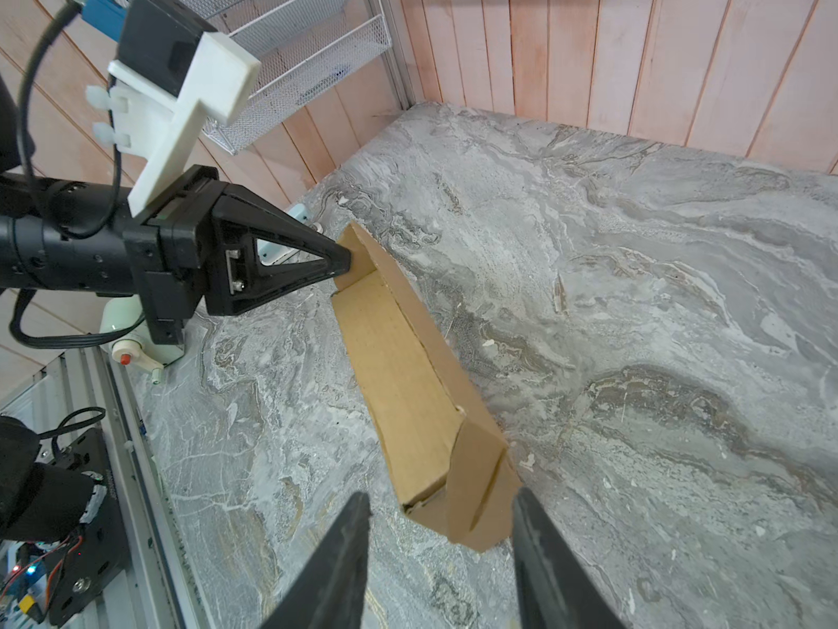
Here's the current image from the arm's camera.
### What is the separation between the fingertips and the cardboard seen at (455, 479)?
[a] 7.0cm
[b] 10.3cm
a

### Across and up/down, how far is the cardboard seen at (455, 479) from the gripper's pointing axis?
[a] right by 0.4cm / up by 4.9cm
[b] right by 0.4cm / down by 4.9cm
b

